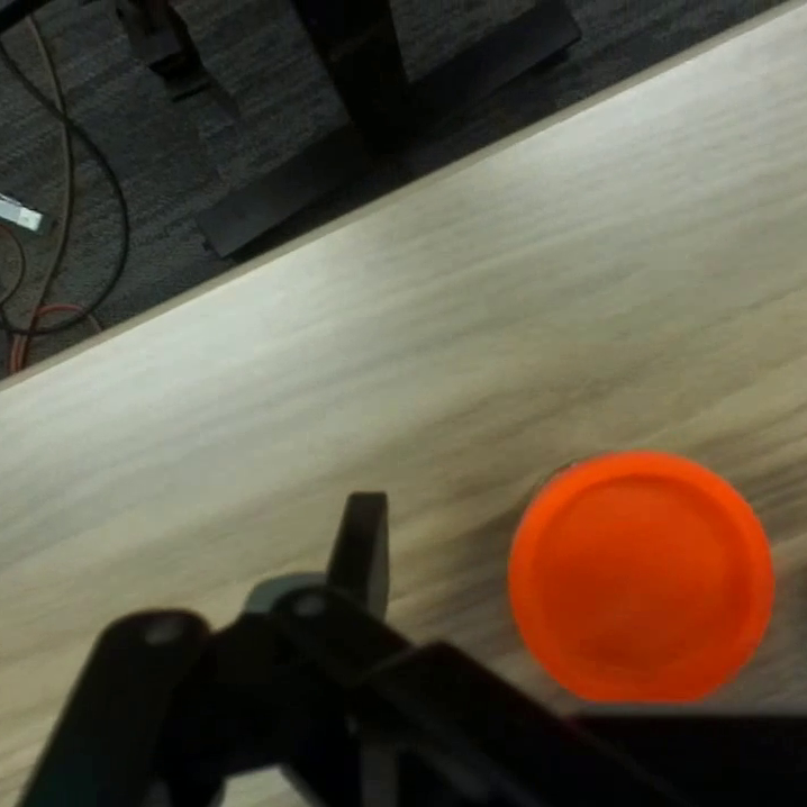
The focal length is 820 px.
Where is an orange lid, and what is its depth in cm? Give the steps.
Position in the image: (638, 586)
Edges: (509, 576), (772, 576)
Size in pixels = 772 - 509 = 263 px
Physical size: about 5.1 cm
Distance = focal length * physical size / size in pixels = 820 * 5.1 / 263 = 15.9 cm
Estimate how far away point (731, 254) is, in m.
0.208
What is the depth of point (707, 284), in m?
0.209
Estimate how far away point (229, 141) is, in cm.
124.9
